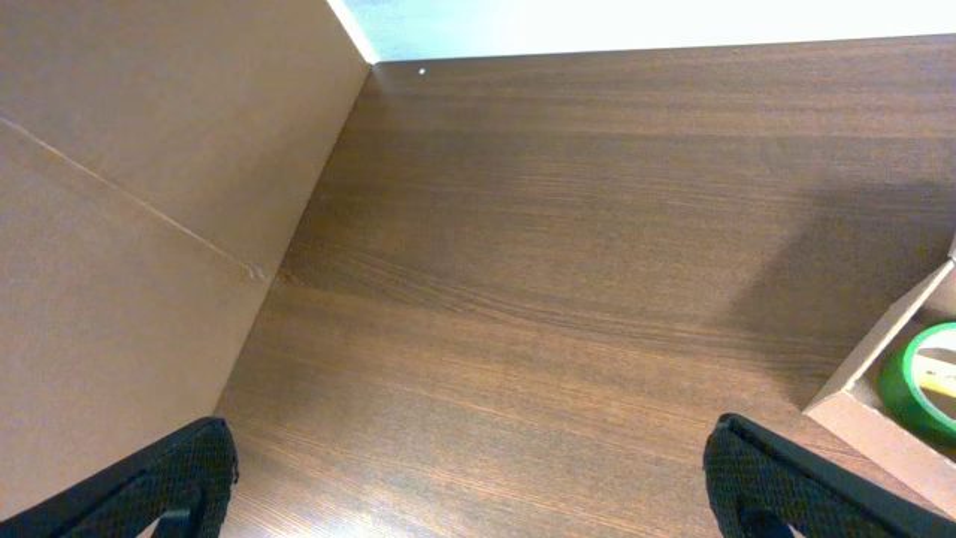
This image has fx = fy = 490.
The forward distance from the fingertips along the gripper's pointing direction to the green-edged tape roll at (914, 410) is 21.9 centimeters.
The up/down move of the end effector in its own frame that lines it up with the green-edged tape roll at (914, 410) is 19.2 centimeters down.
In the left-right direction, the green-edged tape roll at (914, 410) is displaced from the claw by 34.1 centimeters right.
